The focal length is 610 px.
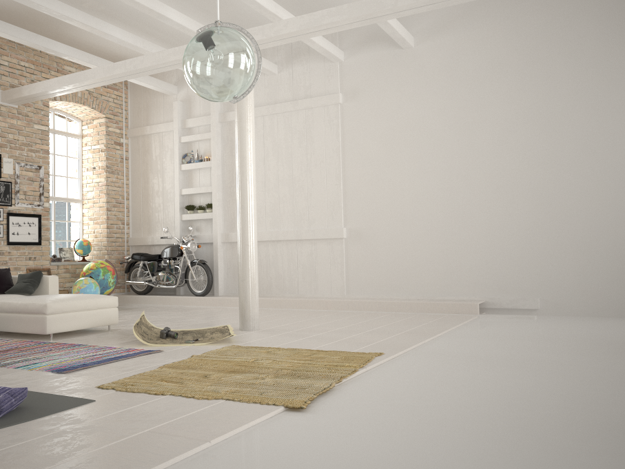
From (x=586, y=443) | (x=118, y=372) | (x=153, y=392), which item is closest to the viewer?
(x=586, y=443)

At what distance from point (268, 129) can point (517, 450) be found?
8663 millimetres

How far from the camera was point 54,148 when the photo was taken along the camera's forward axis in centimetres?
1126

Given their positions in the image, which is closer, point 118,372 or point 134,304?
point 118,372

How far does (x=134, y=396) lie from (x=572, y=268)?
22.9ft

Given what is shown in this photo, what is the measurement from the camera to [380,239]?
33.1 feet

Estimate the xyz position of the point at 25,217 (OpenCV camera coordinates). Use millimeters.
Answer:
(-4803, -276, 9771)

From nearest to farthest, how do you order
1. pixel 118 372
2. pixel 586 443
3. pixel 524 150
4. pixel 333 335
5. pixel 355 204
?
pixel 586 443
pixel 118 372
pixel 333 335
pixel 524 150
pixel 355 204

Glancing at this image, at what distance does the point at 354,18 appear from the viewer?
6.96 meters

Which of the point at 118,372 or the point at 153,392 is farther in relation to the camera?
the point at 118,372

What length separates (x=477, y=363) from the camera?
205 inches

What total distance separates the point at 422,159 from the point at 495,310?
2.47 metres

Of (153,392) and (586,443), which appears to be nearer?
(586,443)

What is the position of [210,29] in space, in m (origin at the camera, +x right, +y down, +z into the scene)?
(-0.66, -1.35, 3.96)

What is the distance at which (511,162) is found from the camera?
933 centimetres

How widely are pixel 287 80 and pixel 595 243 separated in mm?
5391

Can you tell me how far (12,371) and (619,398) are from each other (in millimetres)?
4190

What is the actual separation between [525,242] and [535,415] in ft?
19.7

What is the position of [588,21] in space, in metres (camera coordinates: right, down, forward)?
(3.70, -2.89, 8.97)

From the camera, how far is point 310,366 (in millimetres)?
4866

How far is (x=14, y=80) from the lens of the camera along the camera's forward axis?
9.64 metres

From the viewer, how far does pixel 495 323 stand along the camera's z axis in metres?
8.15

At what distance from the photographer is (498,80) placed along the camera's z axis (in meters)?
9.42
